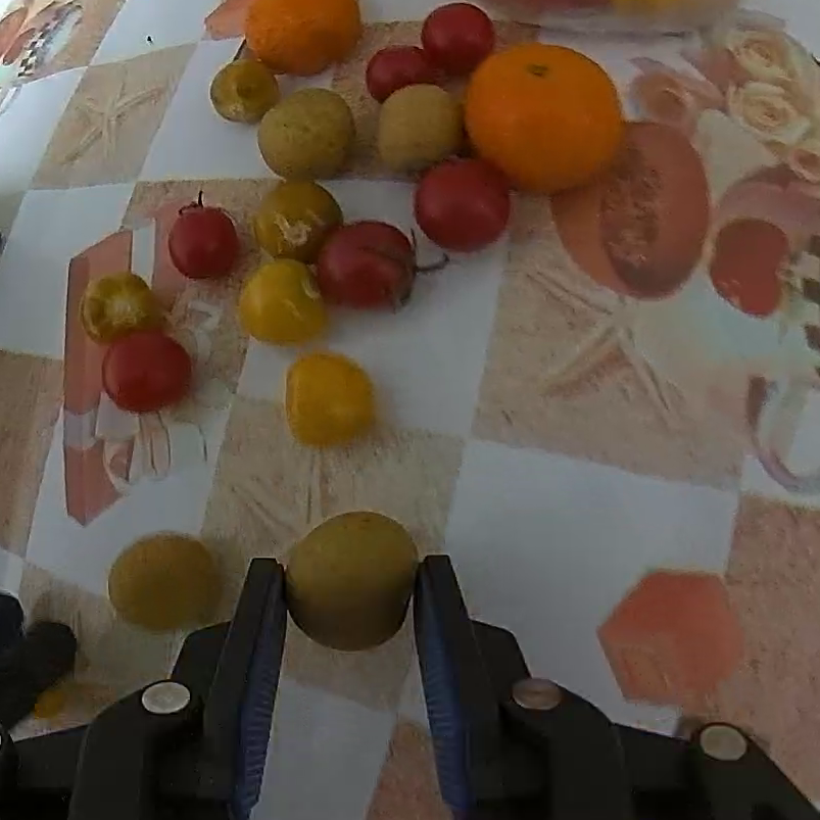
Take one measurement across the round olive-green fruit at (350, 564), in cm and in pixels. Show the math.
Actual span ≈ 2.7 cm
Edge pixels: (330, 647), (364, 511)
Apparent span = sqrt((364 - 330)^2 + (647 - 511)^2) = 140 px
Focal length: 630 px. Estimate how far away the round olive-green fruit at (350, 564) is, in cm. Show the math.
Depth = focal length * actual span / apparent span = 630 * 2.7 / 140 = 12.2 cm
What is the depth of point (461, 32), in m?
0.148
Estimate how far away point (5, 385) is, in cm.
20.2
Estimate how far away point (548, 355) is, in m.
0.140
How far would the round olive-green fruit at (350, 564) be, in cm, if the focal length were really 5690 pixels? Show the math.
Depth = focal length * actual span / apparent span = 5690 * 2.7 / 140 = 109.7 cm
